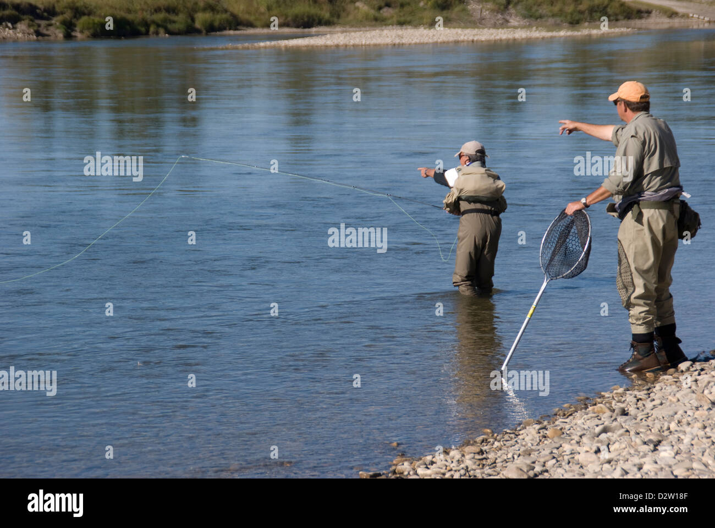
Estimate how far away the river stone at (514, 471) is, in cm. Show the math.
Edge pixels: (500, 473), (527, 473)
True size ≈ 13.7 cm
Size in pixels = 527 - 500 = 27 px
Focal length ≈ 970 px
Depth = focal length · true size / size in pixels = 970 · 13.7 / 27 = 492.2 cm
